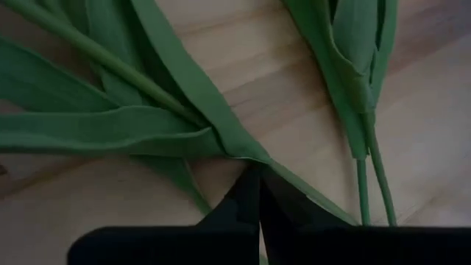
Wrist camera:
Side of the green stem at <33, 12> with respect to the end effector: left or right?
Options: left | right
left
